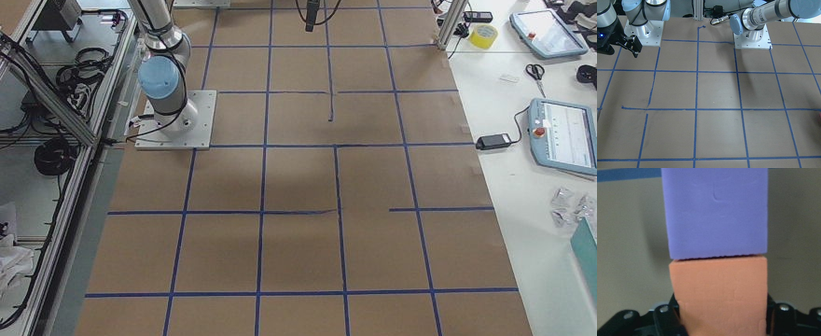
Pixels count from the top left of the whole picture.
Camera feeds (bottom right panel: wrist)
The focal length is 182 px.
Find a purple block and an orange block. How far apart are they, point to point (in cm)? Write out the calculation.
Purple block: pixel (716, 203), depth ≈ 10.1 cm
Orange block: pixel (719, 297), depth ≈ 11.3 cm
Gap in the image plane ≈ 5.6 cm
Depth gap = 11.3 - 10.1 = 1.2 cm
Distance = √(gap in the image plane² + depth gap²) = √(5.6² + 1.2²) = 5.7 cm
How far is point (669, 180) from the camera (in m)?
0.100
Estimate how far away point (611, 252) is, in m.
0.177
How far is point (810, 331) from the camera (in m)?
0.100
